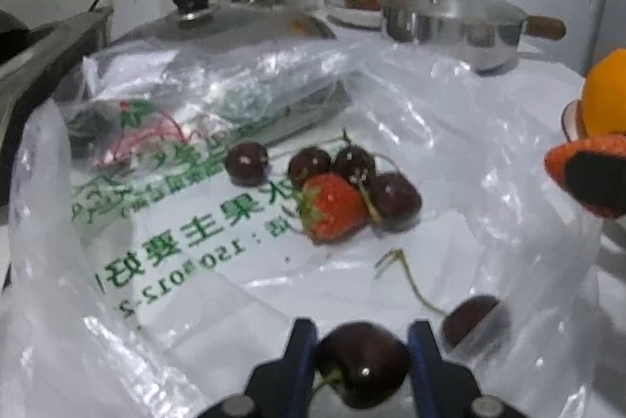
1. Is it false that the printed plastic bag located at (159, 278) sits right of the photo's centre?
Yes
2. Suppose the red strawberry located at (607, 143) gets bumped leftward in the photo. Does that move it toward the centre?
Yes
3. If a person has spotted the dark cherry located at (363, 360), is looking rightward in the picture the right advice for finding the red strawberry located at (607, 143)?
Yes
